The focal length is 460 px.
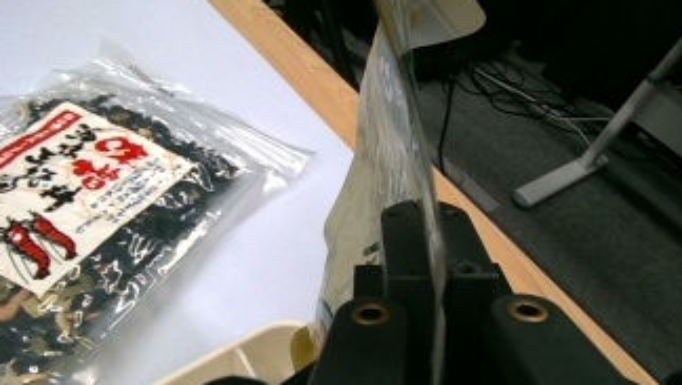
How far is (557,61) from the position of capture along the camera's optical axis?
1.853 meters

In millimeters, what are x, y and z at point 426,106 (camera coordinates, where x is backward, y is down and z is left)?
(-1612, -305, -305)

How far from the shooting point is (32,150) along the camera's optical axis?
0.295 m

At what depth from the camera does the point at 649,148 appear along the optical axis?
5.561ft

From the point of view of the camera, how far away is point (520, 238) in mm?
1289

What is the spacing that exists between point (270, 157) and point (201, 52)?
15.2cm

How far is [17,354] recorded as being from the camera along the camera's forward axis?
0.708 ft

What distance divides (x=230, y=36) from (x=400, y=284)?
16.96 inches

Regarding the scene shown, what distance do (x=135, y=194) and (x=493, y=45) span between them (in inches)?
70.70

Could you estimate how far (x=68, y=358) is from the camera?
0.220m

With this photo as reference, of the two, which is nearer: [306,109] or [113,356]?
[113,356]

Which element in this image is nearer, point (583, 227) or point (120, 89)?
point (120, 89)

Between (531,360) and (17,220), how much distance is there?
0.914 ft

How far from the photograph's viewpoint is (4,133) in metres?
0.304

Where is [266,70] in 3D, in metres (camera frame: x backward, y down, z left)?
(-0.434, -0.112, 0.068)

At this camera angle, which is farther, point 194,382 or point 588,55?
point 588,55

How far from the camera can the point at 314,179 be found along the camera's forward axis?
35.4 centimetres
